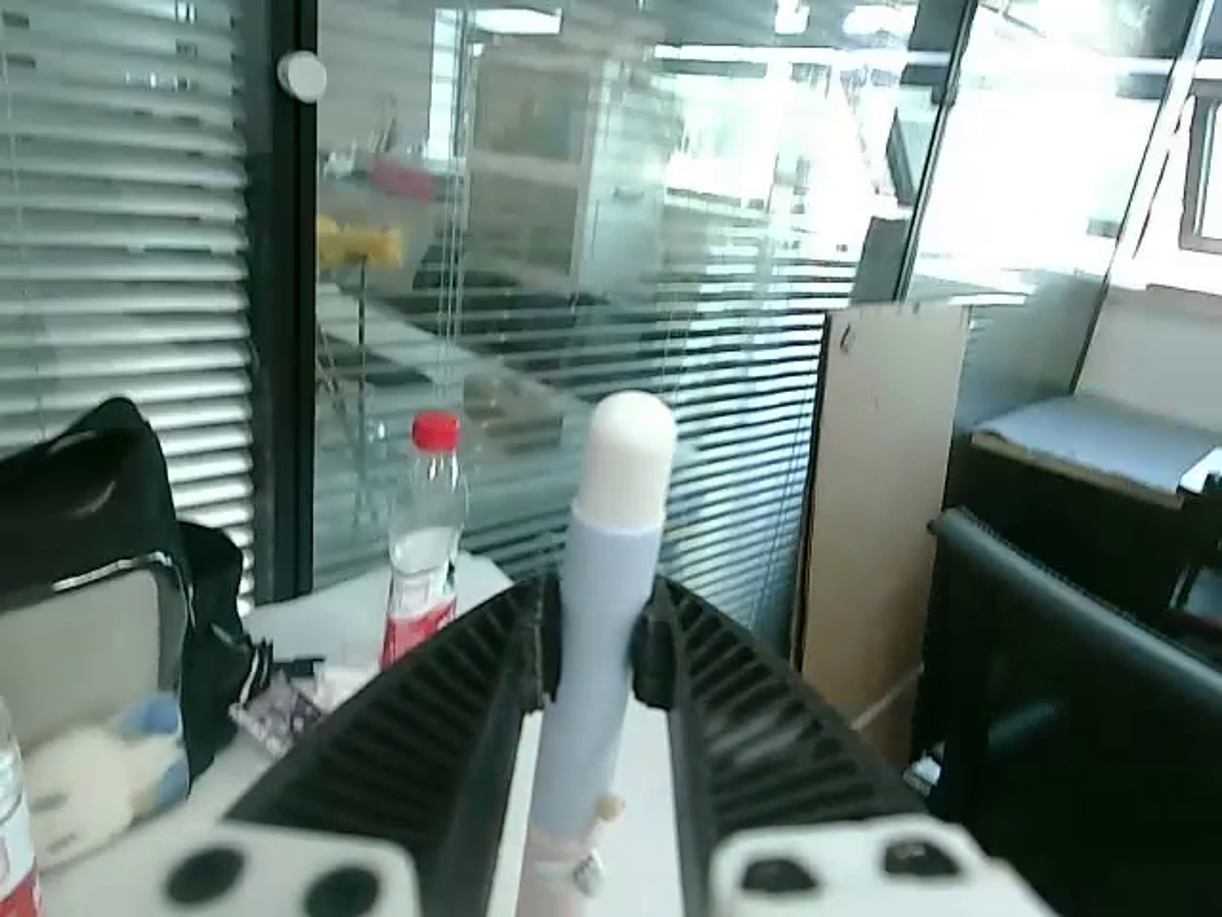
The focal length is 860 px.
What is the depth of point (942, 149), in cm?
123.0
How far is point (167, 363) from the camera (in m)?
0.649
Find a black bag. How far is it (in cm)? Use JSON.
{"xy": [117, 518], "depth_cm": 45.4}
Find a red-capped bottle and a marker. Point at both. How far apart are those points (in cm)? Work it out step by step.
Red-capped bottle: at (422, 533), depth ~ 59.1 cm
Marker: at (623, 461), depth ~ 12.6 cm
Gap in the image plane ~ 15.1 cm
Depth gap = 59.1 - 12.6 = 46.5 cm
Distance = sqrt(gap in the image plane**2 + depth gap**2) = sqrt(15.1**2 + 46.5**2) = 48.9 cm
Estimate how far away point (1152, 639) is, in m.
0.499
